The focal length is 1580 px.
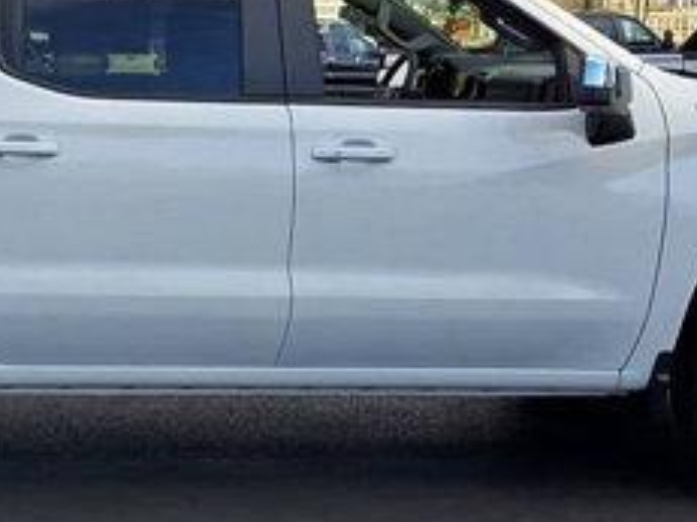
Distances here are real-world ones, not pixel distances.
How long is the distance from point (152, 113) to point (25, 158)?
0.43 m

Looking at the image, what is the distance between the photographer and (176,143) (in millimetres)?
5064

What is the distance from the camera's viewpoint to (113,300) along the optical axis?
5087 mm

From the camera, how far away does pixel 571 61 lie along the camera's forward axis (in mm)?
5431

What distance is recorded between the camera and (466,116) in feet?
17.4

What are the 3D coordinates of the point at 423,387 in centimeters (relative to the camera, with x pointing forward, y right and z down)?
(545, 25, 43)

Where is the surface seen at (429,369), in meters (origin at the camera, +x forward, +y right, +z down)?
(5.40, 0.27, 0.36)

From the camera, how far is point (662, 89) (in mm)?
5503

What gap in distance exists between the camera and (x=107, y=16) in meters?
5.20

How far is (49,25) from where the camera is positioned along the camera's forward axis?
5143 millimetres

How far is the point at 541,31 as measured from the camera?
547 centimetres

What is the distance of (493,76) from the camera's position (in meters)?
5.54

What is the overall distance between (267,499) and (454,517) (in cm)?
65

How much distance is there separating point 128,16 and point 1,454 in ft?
6.22

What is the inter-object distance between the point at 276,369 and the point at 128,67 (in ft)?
3.66

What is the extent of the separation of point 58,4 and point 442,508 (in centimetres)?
217

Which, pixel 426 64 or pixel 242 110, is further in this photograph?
pixel 426 64

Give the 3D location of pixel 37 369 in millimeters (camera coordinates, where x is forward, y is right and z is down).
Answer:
(5161, -1025, 361)

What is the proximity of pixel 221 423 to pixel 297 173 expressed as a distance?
1.82 metres
